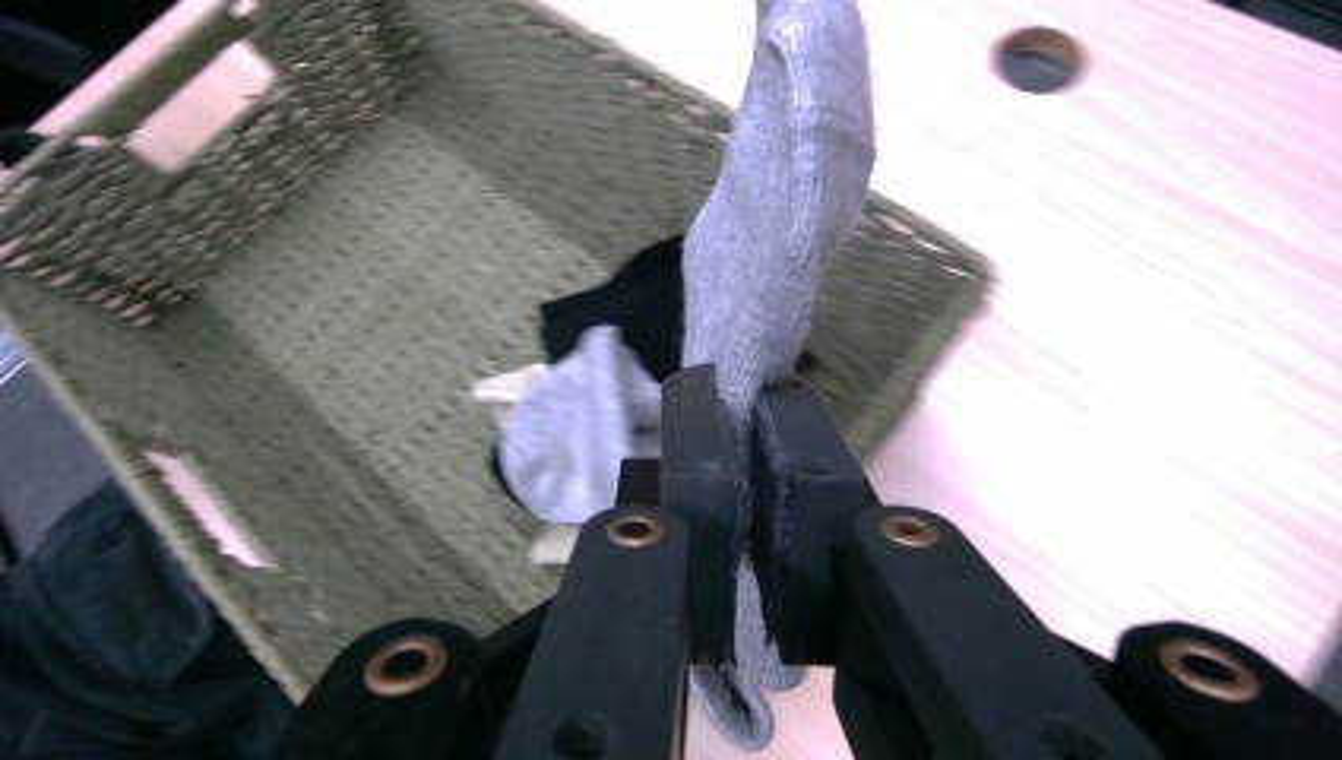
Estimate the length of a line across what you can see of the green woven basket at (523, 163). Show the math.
True span ≈ 26.0 cm
Opposite edges: (138, 495), (662, 80)
Span in pixels = √((662 − 138)² + (495 − 80)²) = 668 px
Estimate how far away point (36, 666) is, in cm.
35.4
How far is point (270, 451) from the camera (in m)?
0.376
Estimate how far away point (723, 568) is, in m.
0.082
